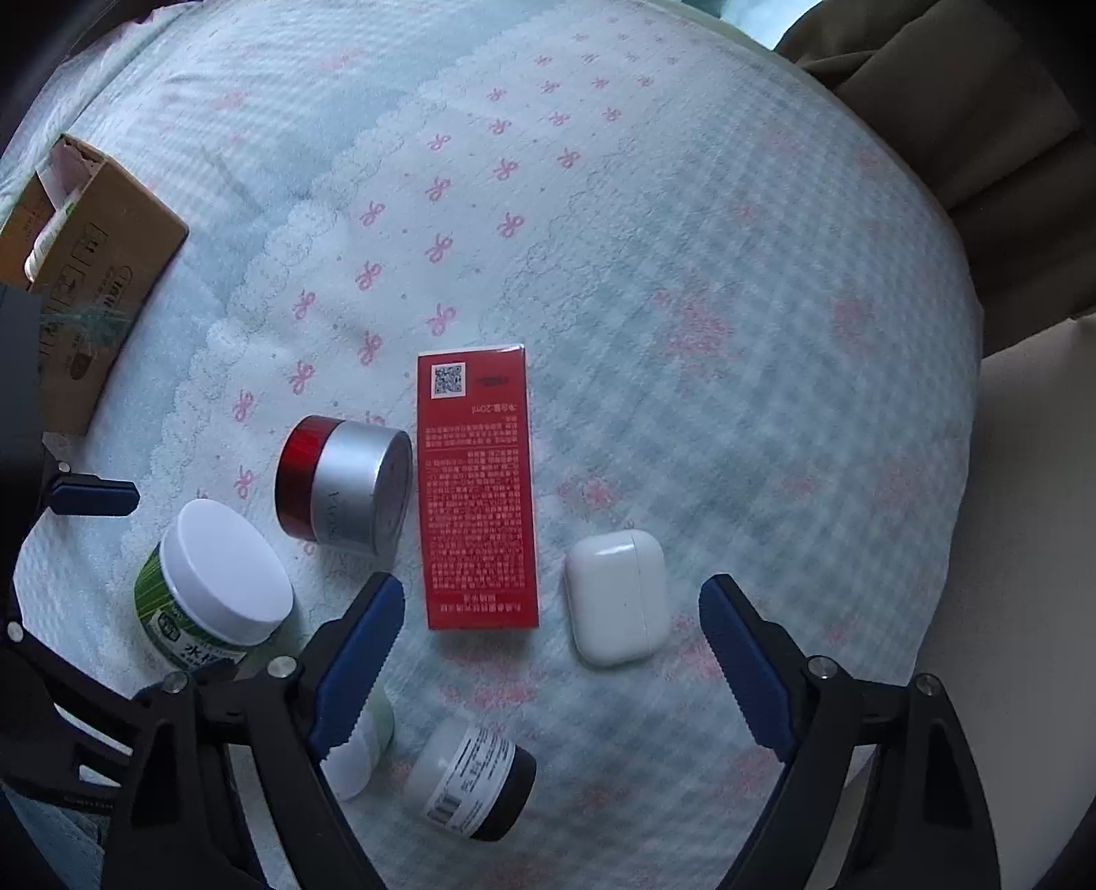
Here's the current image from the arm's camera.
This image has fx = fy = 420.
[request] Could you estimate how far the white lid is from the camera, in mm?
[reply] 117
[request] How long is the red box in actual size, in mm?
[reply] 104
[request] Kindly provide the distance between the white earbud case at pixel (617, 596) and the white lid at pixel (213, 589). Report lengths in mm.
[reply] 167
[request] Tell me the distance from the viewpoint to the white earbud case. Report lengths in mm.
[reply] 175
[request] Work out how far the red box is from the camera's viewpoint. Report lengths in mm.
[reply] 150
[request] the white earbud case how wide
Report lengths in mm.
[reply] 45
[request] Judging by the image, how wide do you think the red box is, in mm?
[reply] 41
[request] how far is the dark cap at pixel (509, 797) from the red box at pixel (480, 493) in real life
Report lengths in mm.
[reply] 125
